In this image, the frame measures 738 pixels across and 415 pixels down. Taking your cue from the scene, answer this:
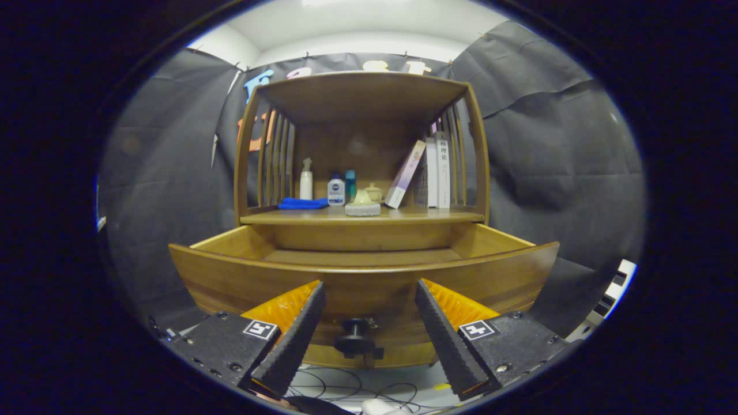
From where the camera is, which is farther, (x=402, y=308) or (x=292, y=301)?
(x=402, y=308)

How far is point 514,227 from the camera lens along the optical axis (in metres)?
0.726

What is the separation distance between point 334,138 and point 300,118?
6.45 inches

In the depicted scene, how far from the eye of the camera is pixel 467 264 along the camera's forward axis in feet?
0.492

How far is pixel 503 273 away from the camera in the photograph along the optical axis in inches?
6.06

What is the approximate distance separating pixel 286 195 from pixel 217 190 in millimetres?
736

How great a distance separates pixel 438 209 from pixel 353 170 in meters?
0.323

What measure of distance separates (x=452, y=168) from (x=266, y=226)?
54.4cm

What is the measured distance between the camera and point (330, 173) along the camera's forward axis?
2.180 ft

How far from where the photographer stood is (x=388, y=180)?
2.234 feet

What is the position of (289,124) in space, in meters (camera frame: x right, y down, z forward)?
(-0.304, -0.353, 0.541)

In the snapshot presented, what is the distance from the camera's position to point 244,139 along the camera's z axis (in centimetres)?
31.0

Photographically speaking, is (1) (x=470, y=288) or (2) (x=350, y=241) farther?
(2) (x=350, y=241)

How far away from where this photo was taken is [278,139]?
48.9 cm

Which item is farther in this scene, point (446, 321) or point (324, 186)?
point (324, 186)

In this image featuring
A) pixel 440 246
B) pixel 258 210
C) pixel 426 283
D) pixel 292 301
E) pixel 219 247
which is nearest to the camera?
pixel 292 301

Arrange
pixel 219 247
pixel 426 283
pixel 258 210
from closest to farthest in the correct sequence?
pixel 426 283
pixel 219 247
pixel 258 210

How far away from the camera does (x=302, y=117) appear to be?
0.539m

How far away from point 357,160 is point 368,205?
0.368 m

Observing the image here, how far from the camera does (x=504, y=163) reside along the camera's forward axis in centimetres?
75.7

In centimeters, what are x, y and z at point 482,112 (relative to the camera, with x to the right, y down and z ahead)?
(64.9, -67.9, 81.4)

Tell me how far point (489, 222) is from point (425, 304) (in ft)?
3.284

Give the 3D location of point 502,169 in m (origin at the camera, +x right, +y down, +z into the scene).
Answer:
(0.680, -0.248, 0.788)
